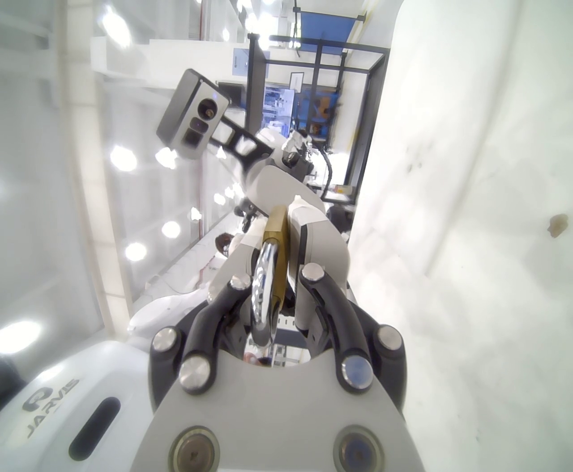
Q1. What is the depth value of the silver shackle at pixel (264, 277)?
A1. 3.2 in

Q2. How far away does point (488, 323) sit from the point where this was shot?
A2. 6.0 in

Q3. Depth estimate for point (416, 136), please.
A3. 11.7 in

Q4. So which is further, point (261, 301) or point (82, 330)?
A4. point (82, 330)

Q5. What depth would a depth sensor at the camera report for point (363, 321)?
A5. 3.0 in

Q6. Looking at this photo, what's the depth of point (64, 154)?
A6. 113.8 in

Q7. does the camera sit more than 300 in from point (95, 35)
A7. no

